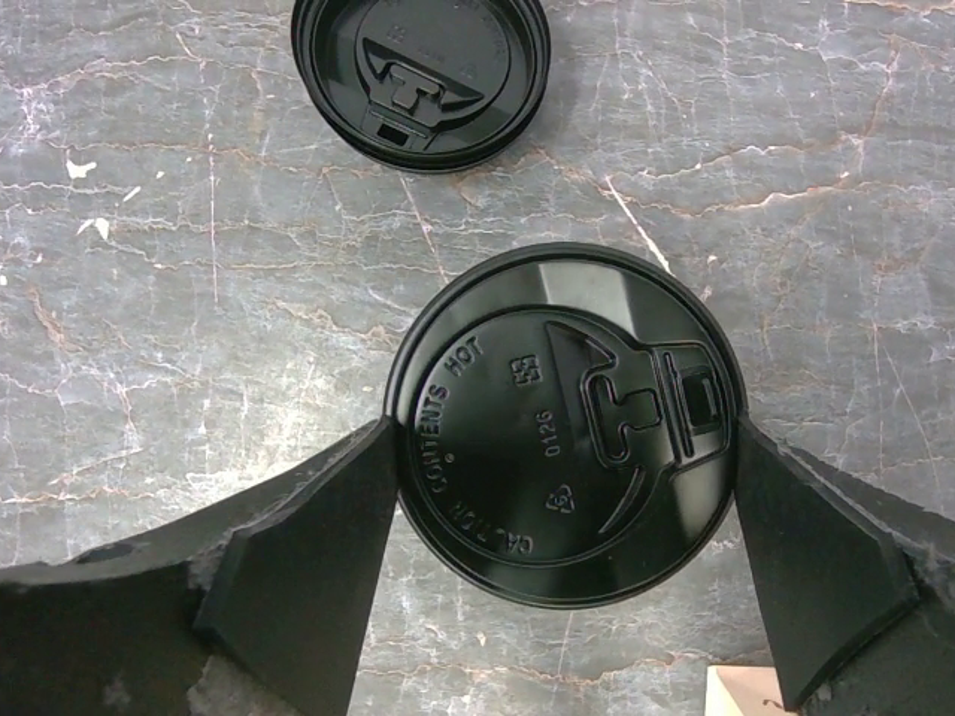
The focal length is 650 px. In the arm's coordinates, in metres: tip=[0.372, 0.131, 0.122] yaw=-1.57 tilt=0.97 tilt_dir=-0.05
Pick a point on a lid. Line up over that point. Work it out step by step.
Lid: at (567, 396)
Where the gripper would land: (564, 432)
Error right in the image ≈ 0.000 m
Error up in the image ≈ 0.008 m
Image right, in the arm's axes = (cos(yaw), sin(yaw)) = (cos(-1.57), sin(-1.57)) = (0.001, -1.000)
Image up, in the arm's axes = (-sin(yaw), cos(yaw)) = (1.000, 0.001)
Move = error right × image right + error up × image up = 0.000 × (0.001, -1.000) + 0.008 × (1.000, 0.001) = (0.008, 0.000) m
New position = tip + move = (0.372, 0.131) + (0.008, 0.000) = (0.380, 0.131) m
Distance to move = √(0.008² + 0.000²) = 0.008 m
Lined up before the move (within 0.02 m)? 0.008 < 0.02, so yes
